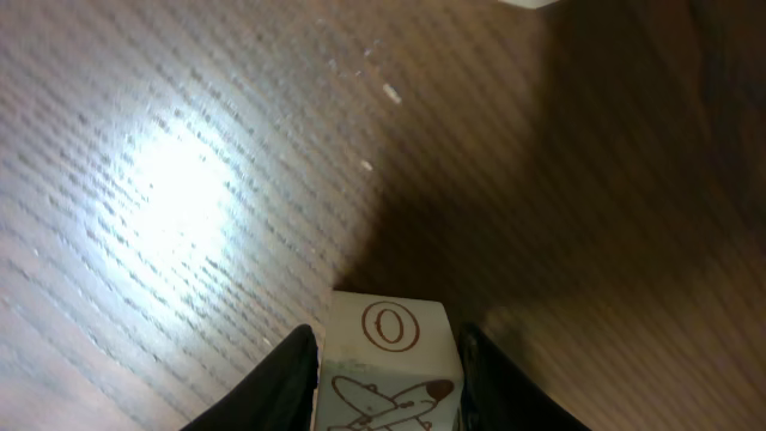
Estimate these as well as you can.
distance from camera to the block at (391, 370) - 7.9 cm
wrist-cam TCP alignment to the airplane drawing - right by 0.3 cm and down by 0.0 cm
